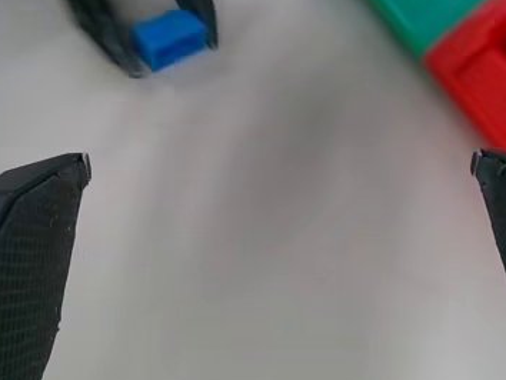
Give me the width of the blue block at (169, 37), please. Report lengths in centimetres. The blue block at (169, 37): about 2.3 centimetres.
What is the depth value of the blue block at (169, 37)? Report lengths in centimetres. Close to 26.2 centimetres.
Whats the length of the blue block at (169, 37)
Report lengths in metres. About 0.033 metres.
